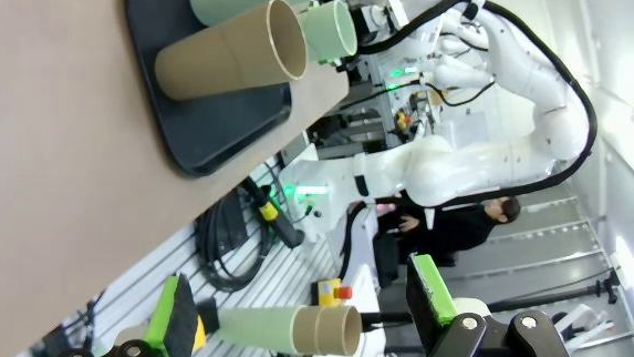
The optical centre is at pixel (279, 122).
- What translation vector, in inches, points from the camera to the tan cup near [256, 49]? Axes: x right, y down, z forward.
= [-0.9, -2.7, 14.7]
